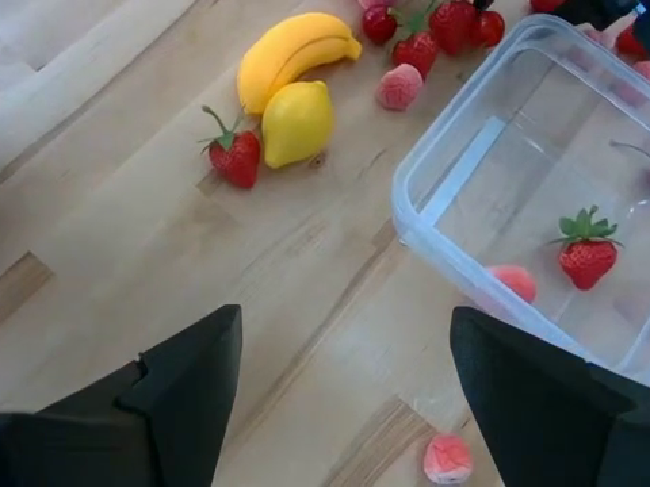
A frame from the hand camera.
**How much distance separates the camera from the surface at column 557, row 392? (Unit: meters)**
0.07

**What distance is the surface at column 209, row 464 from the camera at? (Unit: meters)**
0.08

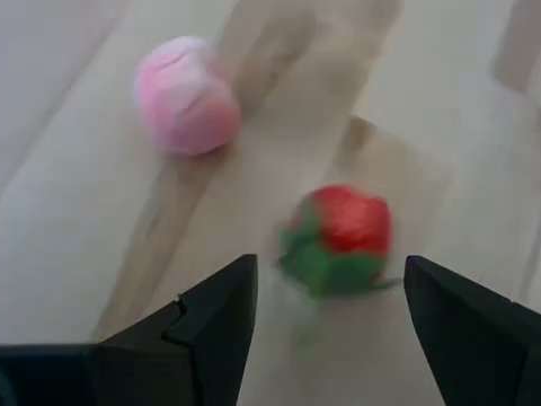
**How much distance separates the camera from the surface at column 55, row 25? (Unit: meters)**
0.13

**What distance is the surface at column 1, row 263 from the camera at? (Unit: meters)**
0.11

